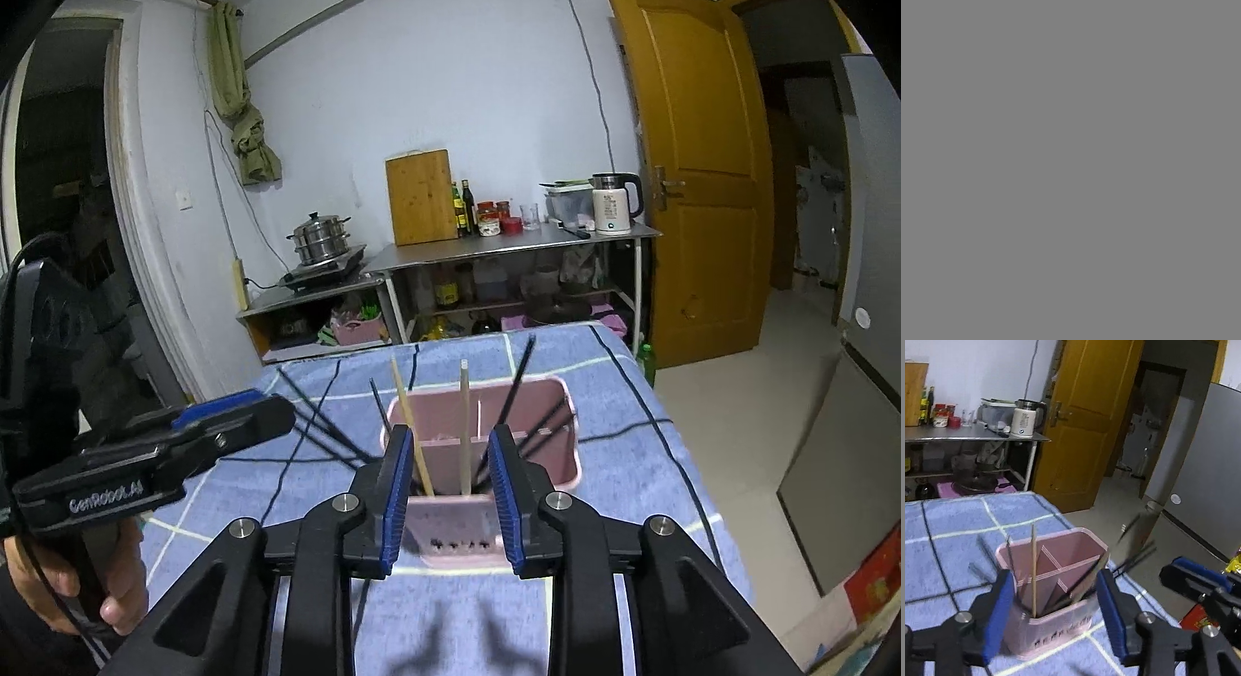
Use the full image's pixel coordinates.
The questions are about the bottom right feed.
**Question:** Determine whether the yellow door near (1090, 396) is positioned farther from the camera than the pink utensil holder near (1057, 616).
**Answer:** yes

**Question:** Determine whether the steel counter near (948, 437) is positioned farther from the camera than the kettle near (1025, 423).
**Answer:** no

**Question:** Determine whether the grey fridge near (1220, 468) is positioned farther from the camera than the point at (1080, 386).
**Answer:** no

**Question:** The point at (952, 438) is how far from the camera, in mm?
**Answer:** 1005 mm from the camera.

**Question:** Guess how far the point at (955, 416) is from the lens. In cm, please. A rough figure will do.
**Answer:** 129 cm or so.

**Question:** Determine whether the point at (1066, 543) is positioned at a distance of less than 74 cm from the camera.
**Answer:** yes

